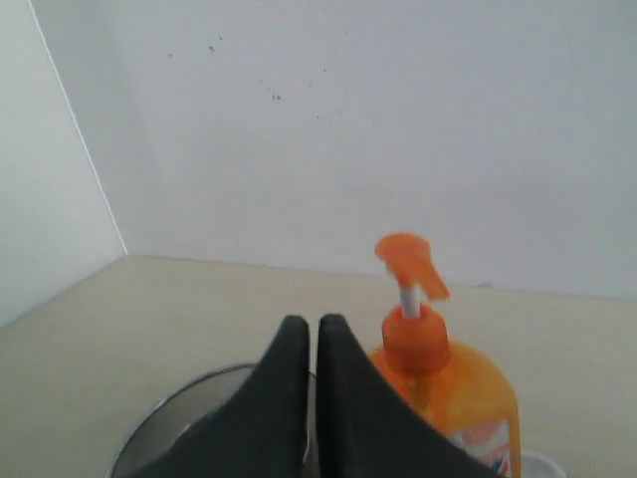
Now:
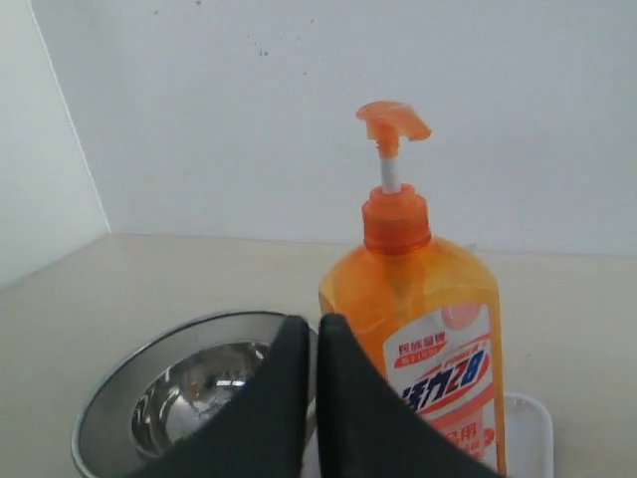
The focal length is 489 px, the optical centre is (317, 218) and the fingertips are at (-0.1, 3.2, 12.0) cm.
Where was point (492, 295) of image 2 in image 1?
[512, 411]
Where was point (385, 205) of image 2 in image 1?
[405, 330]
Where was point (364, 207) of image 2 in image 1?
[384, 327]
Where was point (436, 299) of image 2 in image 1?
[458, 420]
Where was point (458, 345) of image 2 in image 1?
[478, 458]
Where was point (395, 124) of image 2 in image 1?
[414, 274]
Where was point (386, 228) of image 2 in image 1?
[408, 352]
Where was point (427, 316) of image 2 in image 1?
[449, 437]
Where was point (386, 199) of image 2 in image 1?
[406, 324]
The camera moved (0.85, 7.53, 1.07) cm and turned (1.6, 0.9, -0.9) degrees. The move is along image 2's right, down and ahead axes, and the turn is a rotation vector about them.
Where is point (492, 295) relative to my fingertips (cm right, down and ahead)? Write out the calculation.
Match in image 1: (512, 411)
Lens distortion: small
Corrected for the turn = (512, 411) rotated by (-1.6, -0.9, 0.9) degrees = (502, 429)
Shift in y = 429 - 295 = 134 px
Pixels from centre = 429 - 218 = 211 px
Depth = (focal length * move down - pixels from centre * move ahead) / shift = (489 * 7.53 - 211 * 1.07) / 134 = (3682.17 - 225.77) / 134 = 3456.4 / 134 = 25.8 cm
Right of the camera = (x - centre x) * depth / focal length = (492 - 317) * 25.8 / 489 = 9.2 cm
Down from the camera = (y - centre y) * depth / focal length = (295 - 218) * 25.8 / 489 = 4.1 cm
Offset = (right, down, depth) - fingertips = (9.2, 4.1, 25.8) - (-0.1, 3.2, 12.0) = (9.3, 0.9, 13.8) cm
Is that point where the fingertips would close? no
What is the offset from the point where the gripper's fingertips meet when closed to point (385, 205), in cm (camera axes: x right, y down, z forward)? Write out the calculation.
Match in image 1: (405, 330)
Lens distortion: small
Corrected for the turn = (405, 330) rotated by (-1.6, -0.9, 0.9) degrees = (396, 345)
Shift in y = 345 - 205 = 140 px
Pixels from centre = 345 - 218 = 127 px
Depth = (focal length * move down - pixels from centre * move ahead) / shift = (489 * 7.53 - 127 * 1.07) / 140 = (3682.17 - 135.89) / 140 = 3546.28 / 140 = 25.3 cm
Right of the camera = (x - centre x) * depth / focal length = (385 - 317) * 25.3 / 489 = 3.5 cm
Down from the camera = (y - centre y) * depth / focal length = (205 - 218) * 25.3 / 489 = -0.7 cm
Offset = (right, down, depth) - fingertips = (3.5, -0.7, 25.3) - (-0.1, 3.2, 12.0) = (3.6, -3.9, 13.3) cm
Is that point where the fingertips would close? no
